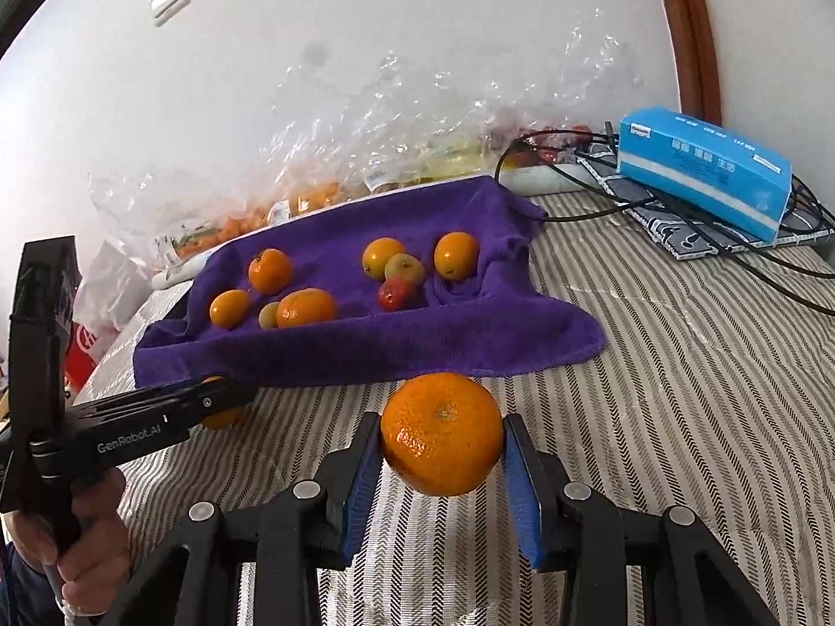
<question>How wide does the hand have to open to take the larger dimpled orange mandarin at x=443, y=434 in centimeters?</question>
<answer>3.7 cm.</answer>
